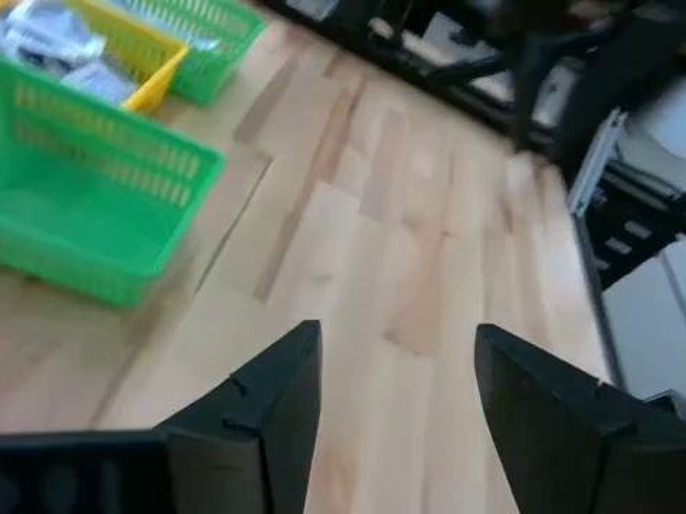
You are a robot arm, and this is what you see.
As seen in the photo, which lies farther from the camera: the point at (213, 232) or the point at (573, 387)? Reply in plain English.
Looks like the point at (213, 232).
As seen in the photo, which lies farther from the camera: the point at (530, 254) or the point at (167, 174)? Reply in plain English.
Looks like the point at (530, 254).
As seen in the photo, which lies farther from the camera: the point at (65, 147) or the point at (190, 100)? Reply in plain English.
Looks like the point at (190, 100).
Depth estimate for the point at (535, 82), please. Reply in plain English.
Close to 222 millimeters.
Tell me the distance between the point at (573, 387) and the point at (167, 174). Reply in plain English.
Just about 301 millimeters.
